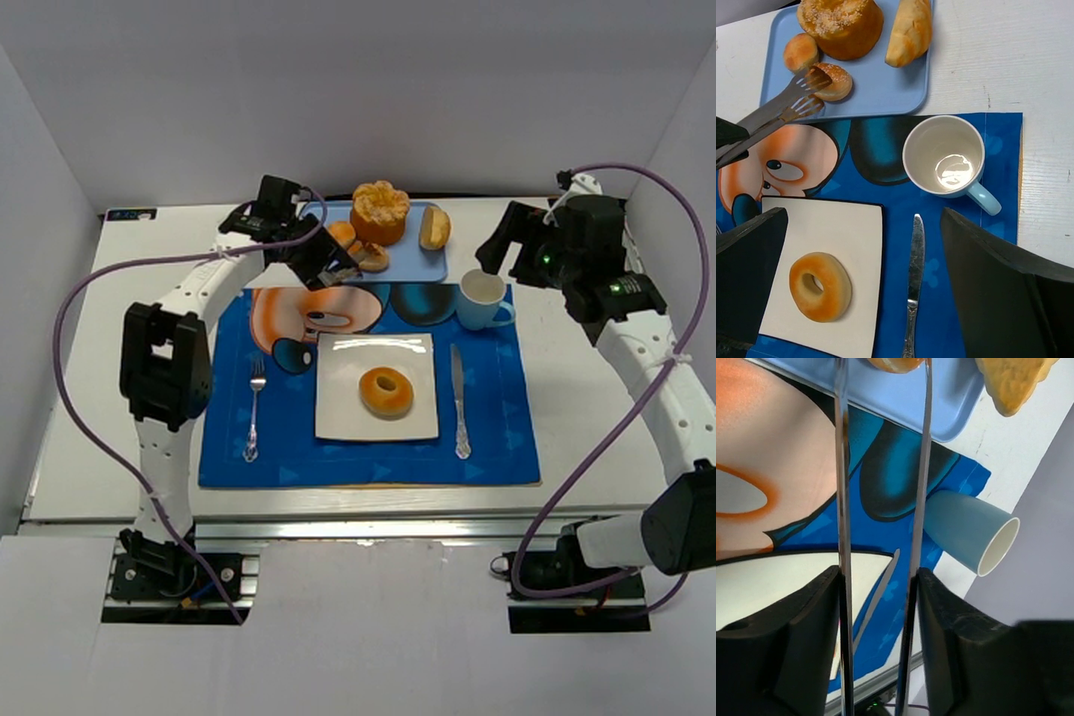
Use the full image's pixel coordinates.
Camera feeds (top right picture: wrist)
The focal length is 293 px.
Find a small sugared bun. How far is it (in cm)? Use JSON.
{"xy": [834, 81], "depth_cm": 44.0}
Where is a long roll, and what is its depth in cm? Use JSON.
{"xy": [908, 30], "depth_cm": 36.4}
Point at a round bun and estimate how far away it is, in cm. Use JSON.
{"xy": [801, 52], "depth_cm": 47.6}
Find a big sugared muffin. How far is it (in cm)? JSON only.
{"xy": [841, 22], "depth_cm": 39.8}
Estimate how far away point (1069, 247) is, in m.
0.33
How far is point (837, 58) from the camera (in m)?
0.48
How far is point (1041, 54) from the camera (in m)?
0.37
